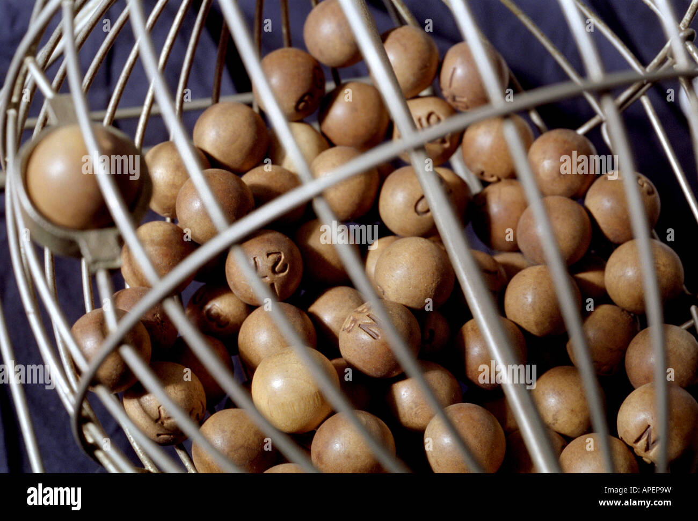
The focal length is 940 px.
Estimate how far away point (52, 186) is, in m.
0.177
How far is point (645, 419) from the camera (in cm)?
23.6
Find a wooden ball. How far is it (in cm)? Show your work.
Location: (77, 176)
Edges: (27, 189), (139, 161)
Size in the image = √((139 − 27)² + (189 − 161)²) = 115 px
Physical size ≈ 2.2 cm
Depth = focal length × physical size ÷ size in the image = 940 × 2.2 ÷ 115 = 18.0 cm
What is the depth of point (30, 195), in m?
0.179
